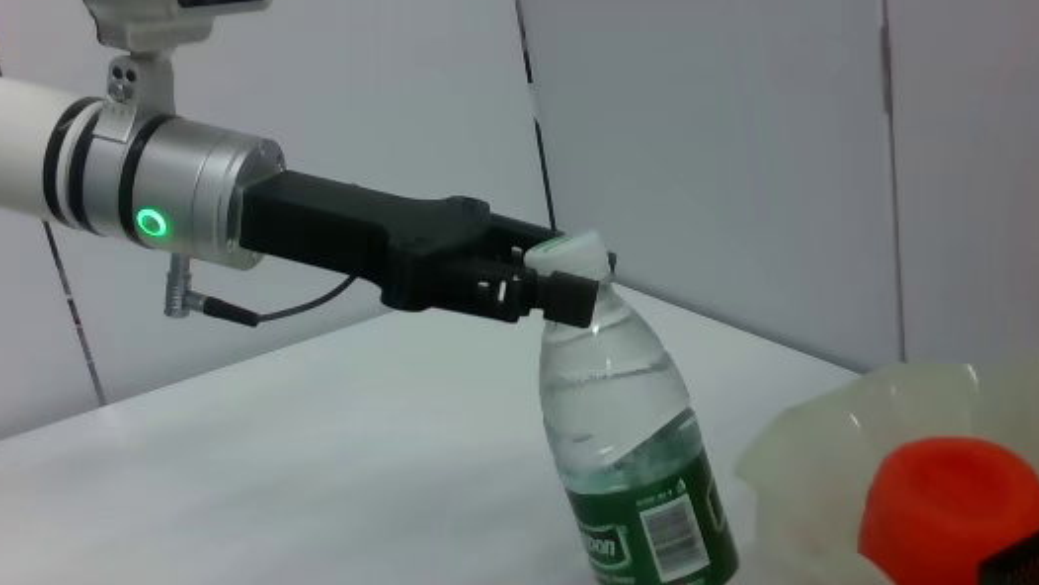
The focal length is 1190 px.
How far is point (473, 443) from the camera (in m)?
0.747
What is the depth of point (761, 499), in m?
0.531
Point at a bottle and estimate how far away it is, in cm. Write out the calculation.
Pixel: (623, 429)
Opposite edges: (564, 483), (699, 440)
Apparent span = √((699 − 564)² + (483 − 440)²) = 142 px
Actual span ≈ 5.6 cm
Distance from the camera = focal length × actual span ÷ apparent span = 1190 × 5.6 ÷ 142 = 46.9 cm
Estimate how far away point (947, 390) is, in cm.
59.3
